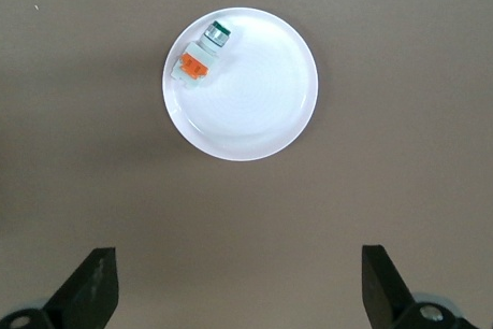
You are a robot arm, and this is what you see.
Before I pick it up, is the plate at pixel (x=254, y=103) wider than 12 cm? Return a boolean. True
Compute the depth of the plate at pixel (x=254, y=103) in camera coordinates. ~0.515 m.
